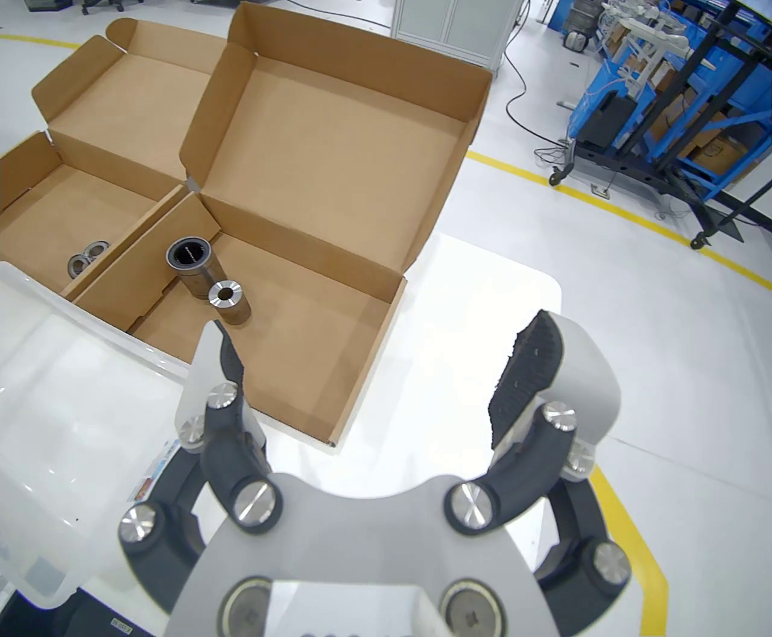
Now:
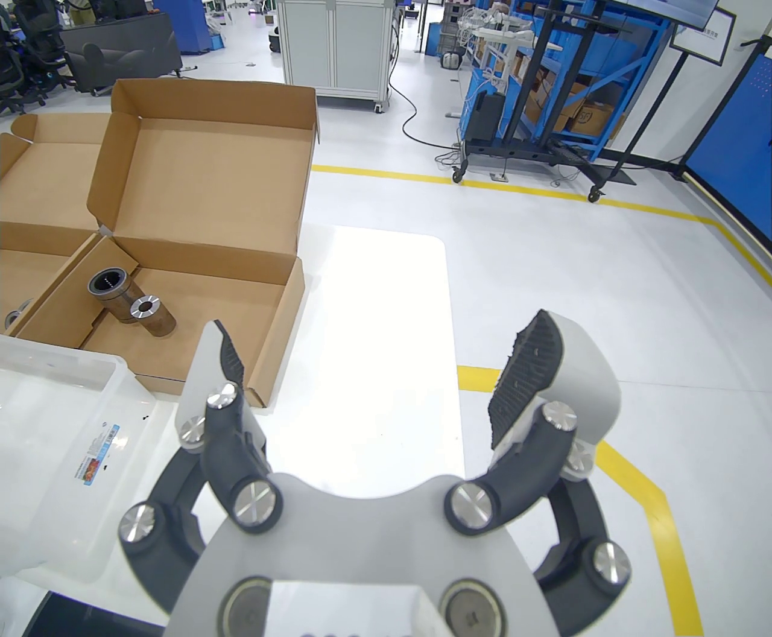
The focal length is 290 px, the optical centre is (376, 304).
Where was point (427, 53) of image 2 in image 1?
[550, 26]
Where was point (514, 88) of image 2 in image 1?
[645, 95]
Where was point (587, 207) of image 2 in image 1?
[686, 253]
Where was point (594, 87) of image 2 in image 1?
[735, 121]
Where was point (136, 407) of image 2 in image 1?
hidden
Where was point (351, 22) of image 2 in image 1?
out of view
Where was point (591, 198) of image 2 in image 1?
[694, 244]
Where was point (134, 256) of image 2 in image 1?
[218, 220]
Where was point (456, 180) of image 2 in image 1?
[553, 182]
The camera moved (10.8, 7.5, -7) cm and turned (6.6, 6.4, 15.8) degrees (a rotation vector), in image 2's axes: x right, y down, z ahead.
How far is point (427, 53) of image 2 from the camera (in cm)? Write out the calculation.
Match in image 1: (550, 26)
Lens distortion: too large to triangulate
Depth by eye ~ 451.5 cm
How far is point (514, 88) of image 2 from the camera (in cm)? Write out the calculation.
Match in image 1: (645, 95)
Lens distortion: too large to triangulate
Depth by eye ~ 199.2 cm
